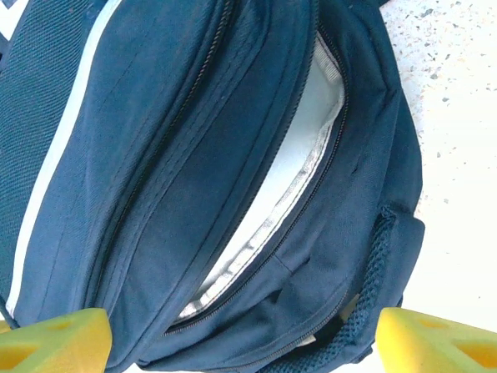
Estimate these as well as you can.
### Which side, left or right, should the arm veer to avoid clipping the zip at <135, 192>?
Right.

### If a tag for the gripper must sit beside it facing the white strip at <68, 118>, should it go on the gripper's right or left side?
Left.

